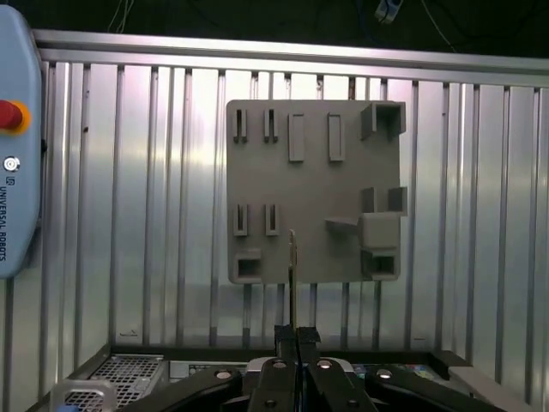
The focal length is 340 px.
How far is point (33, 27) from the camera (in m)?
1.216
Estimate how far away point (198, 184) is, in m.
0.406
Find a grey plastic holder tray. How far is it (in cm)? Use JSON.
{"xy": [313, 171], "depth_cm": 40.5}
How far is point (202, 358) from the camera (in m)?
0.388
